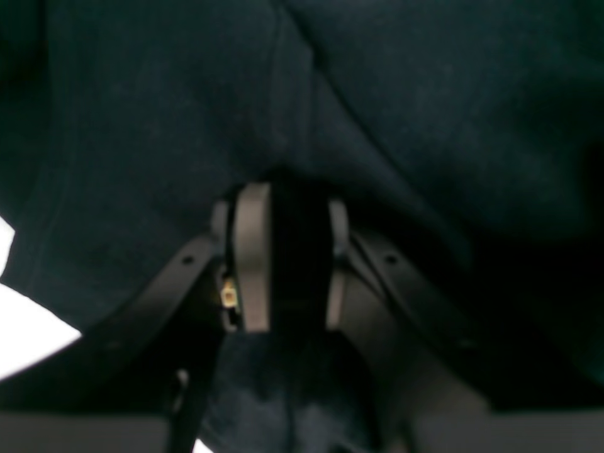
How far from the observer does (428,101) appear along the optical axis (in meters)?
0.092

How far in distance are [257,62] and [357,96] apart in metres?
0.032

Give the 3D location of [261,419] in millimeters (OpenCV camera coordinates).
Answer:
(-14, 68, 121)

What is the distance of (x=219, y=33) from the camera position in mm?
105

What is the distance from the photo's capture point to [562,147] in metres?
0.086

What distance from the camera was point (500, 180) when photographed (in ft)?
0.290

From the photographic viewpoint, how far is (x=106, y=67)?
0.121m

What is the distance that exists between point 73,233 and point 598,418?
161 mm

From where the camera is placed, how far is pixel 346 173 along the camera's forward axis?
0.334 ft

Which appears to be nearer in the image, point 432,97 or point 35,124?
point 432,97

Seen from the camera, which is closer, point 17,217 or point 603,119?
point 603,119

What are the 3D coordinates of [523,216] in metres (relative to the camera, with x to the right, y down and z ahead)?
(0.056, -0.002, 0.089)

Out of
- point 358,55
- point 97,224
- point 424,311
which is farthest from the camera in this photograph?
point 97,224

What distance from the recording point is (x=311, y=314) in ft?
0.367

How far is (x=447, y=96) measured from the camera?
0.090m

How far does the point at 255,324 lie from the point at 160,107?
0.263 ft

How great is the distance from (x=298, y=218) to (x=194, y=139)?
4.5cm

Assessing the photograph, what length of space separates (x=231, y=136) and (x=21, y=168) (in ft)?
0.336

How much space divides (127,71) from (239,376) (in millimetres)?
114

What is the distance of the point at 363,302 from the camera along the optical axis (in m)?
0.085

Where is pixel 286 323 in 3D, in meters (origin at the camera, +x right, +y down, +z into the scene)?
(-0.005, 0.032, 0.114)

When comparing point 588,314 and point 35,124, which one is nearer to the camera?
point 588,314

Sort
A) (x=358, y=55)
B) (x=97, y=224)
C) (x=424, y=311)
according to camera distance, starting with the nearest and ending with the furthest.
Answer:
(x=424, y=311) < (x=358, y=55) < (x=97, y=224)
